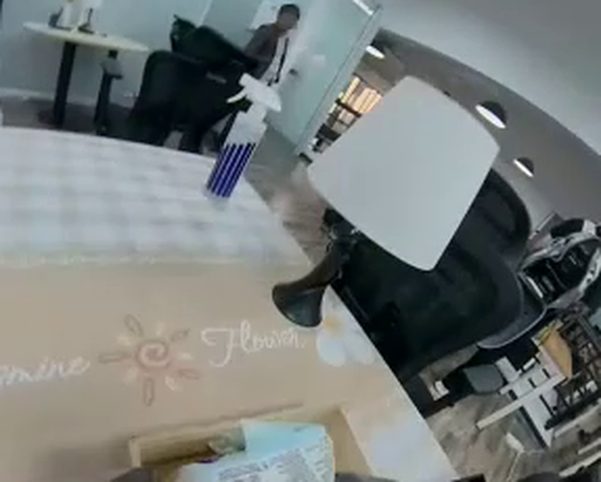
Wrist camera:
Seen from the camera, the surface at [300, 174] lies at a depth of 4340 mm.
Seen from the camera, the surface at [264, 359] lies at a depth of 393 mm.
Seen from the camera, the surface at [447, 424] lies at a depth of 1799 mm.
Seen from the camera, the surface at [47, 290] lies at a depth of 289 mm.
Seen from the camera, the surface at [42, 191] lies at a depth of 414 mm.
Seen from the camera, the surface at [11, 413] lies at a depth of 171 mm.
